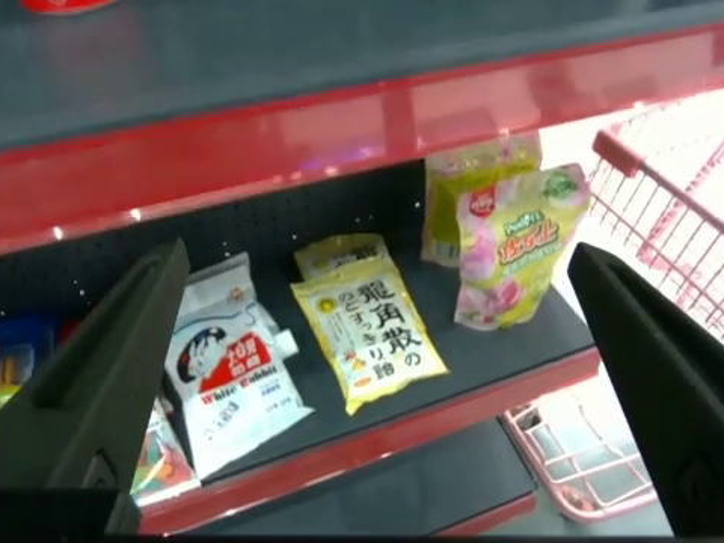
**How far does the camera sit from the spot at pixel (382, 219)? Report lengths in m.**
0.745 m

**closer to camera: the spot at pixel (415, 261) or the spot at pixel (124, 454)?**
The spot at pixel (124, 454)

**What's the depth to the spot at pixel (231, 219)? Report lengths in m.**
0.640 m

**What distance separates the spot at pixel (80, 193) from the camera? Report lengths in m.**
0.213 m

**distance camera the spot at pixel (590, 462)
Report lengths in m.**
1.009 m

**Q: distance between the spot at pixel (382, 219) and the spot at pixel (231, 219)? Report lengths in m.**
0.226 m

